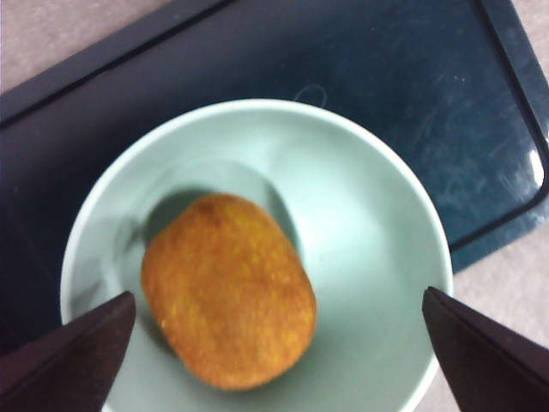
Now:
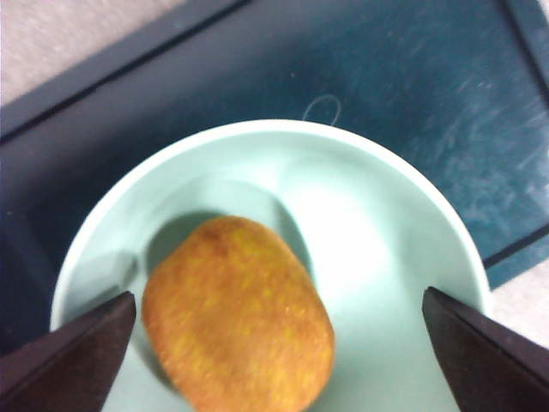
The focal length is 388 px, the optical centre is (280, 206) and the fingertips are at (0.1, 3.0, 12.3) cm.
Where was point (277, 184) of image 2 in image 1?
[267, 165]
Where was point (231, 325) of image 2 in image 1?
[223, 287]
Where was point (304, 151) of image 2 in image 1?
[293, 131]
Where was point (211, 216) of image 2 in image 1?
[206, 193]
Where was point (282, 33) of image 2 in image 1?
[274, 26]
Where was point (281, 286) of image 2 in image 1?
[269, 255]
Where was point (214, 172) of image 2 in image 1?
[208, 151]
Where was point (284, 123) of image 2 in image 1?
[273, 102]
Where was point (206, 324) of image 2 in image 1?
[200, 286]
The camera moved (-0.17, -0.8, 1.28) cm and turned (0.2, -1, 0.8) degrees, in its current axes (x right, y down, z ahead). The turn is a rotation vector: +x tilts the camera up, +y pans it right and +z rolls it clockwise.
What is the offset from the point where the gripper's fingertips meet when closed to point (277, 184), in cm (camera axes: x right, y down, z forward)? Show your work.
Match in image 1: (267, 165)
Lens distortion: small
Corrected for the turn = (267, 165) rotated by (-0.2, 1, -0.8) degrees = (273, 167)
Shift in y = 167 - 184 = -17 px
Pixels from centre = 167 - 206 = -39 px
Depth = (focal length × move down - pixels from centre × move ahead) / shift = (388 × (-0.8) - (-39) × 1.28) / (-17) = (-310.4 - (-49.92)) / (-17) = -260.48 / (-17) = 15.3 cm
Right of the camera = (x - centre x) × depth / focal length = (277 - 280) × 15.3 / 388 = -0.1 cm
Down from the camera = (y - centre y) × depth / focal length = (184 - 206) × 15.3 / 388 = -0.9 cm
From the fingertips = (right, down, depth) - fingertips = (-0.1, -0.9, 15.3) - (0.1, 3.0, 12.3) = (-0.2, -3.9, 3.0) cm
Between the fingers? no
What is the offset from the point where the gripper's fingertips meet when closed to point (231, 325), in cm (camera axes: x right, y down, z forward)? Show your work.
Match in image 1: (223, 287)
Lens distortion: small
Corrected for the turn = (223, 287) rotated by (-0.2, 1, -0.8) degrees = (231, 289)
Shift in y = 289 - 325 = -36 px
Pixels from centre = 289 - 206 = 83 px
Depth = (focal length × move down - pixels from centre × move ahead) / shift = (388 × (-0.8) - 83 × 1.28) / (-36) = (-310.4 - 106.24) / (-36) = -416.64 / (-36) = 11.6 cm
Right of the camera = (x - centre x) × depth / focal length = (231 - 280) × 11.6 / 388 = -1.5 cm
Down from the camera = (y - centre y) × depth / focal length = (325 - 206) × 11.6 / 388 = 3.6 cm
From the fingertips = (right, down, depth) - fingertips = (-1.5, 3.6, 11.6) - (0.1, 3.0, 12.3) = (-1.6, 0.6, -0.7) cm
Between the fingers? yes
